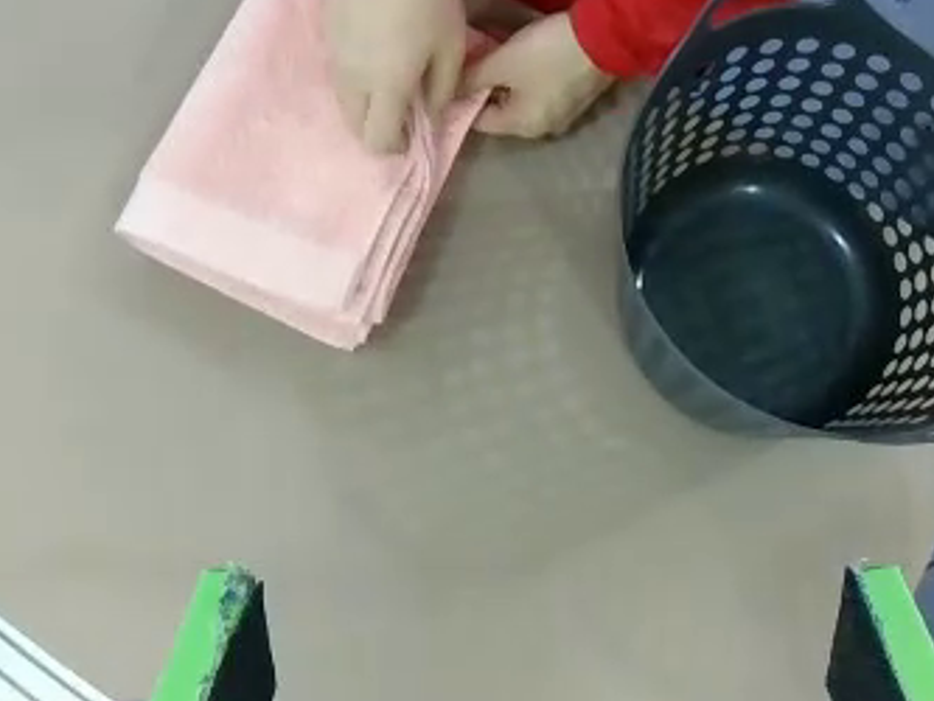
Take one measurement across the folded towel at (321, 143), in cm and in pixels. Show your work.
Actual size ≈ 18.6 cm
Edge pixels: (196, 80), (435, 200)
Size in pixels = √((435 - 196)² + (200 - 80)²) = 267 px
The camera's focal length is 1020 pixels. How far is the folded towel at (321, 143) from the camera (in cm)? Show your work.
Depth = focal length × actual size / size in pixels = 1020 × 18.6 / 267 = 71.1 cm
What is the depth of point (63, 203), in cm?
71.7
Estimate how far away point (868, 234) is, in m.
0.698
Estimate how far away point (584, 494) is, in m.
0.686
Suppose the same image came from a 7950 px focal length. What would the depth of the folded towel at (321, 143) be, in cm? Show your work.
Depth = focal length × actual size / size in pixels = 7950 × 18.6 / 267 = 553.8 cm
